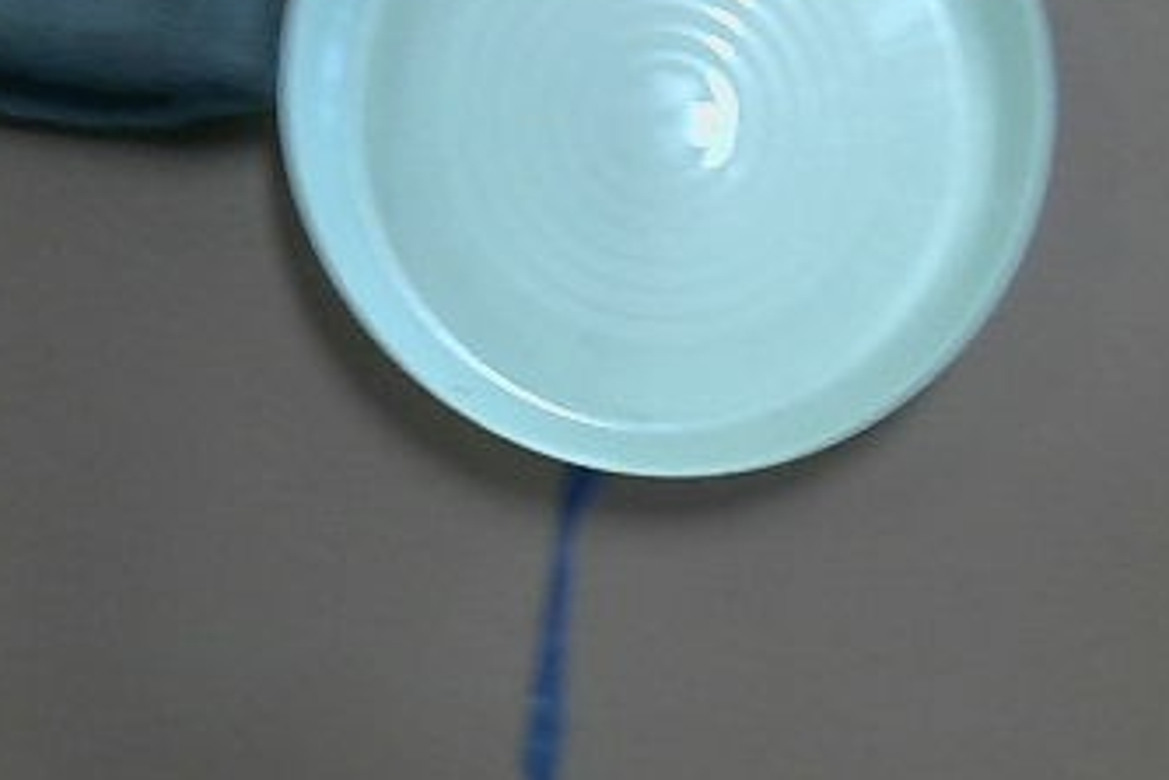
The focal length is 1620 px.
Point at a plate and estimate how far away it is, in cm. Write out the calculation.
Location: (670, 78)
Endpoints: (281, 127), (1051, 127)
Apparent size = 1051 − 281 = 770 px
Actual size ≈ 18.9 cm
Depth = focal length × actual size / apparent size = 1620 × 18.9 / 770 = 39.8 cm
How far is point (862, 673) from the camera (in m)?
0.41
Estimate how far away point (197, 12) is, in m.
0.38
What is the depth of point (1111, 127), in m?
0.42
